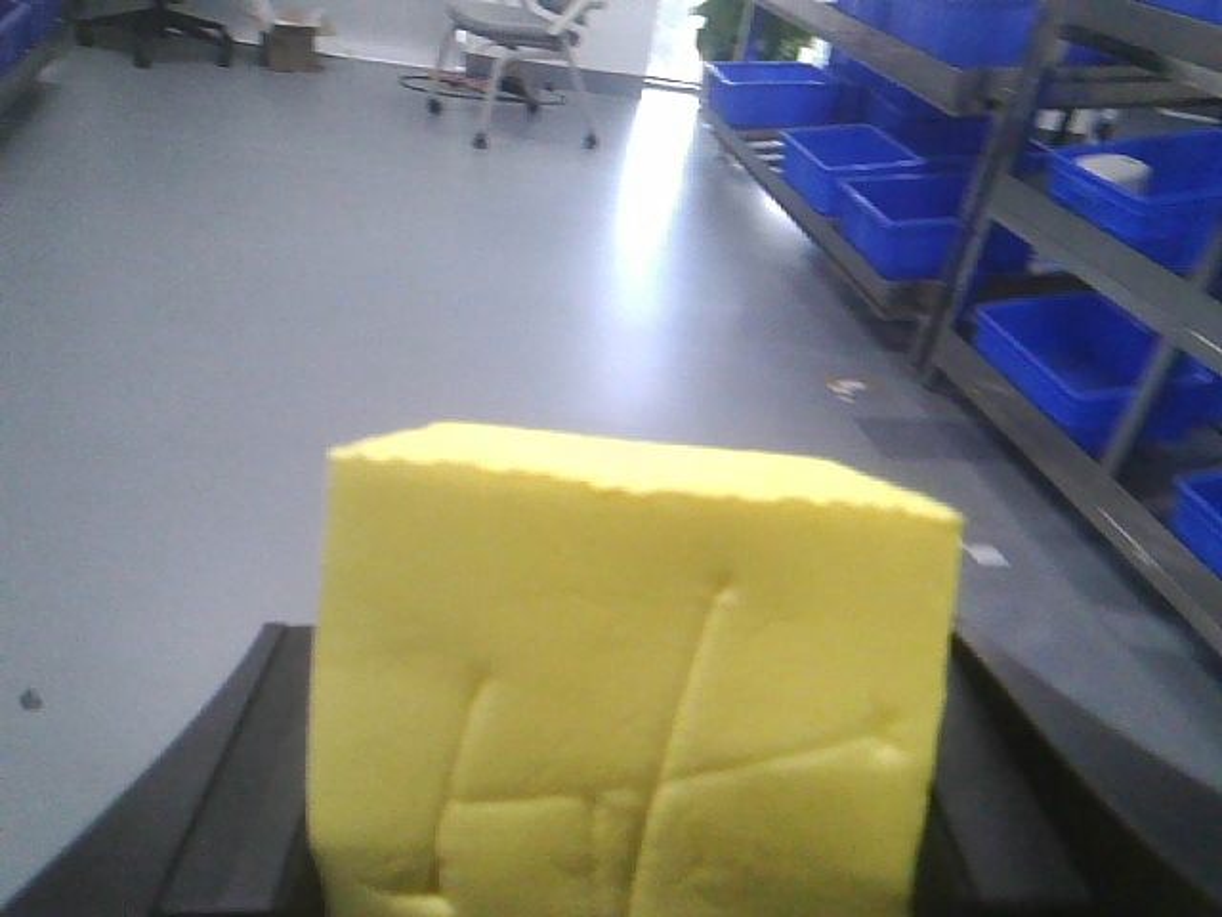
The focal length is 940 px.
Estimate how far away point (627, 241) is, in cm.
310.0
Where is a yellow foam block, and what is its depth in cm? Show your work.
Pixel: (632, 648)
Opposite edges: (314, 663), (942, 711)
Size in pixels = √((942 − 314)² + (711 − 663)²) = 630 px
True size ≈ 5.3 cm
Distance = focal length × true size ÷ size in pixels = 940 × 5.3 ÷ 630 = 7.9 cm
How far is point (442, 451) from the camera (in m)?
0.077
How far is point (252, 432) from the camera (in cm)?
187.9
